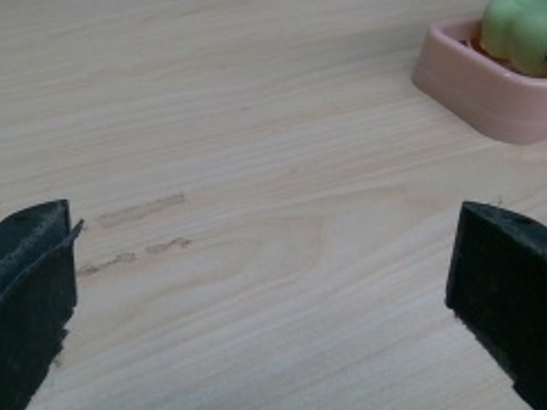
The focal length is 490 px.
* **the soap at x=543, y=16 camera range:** 10in
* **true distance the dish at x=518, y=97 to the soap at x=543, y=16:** 2in
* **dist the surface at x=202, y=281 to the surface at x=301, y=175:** 3in
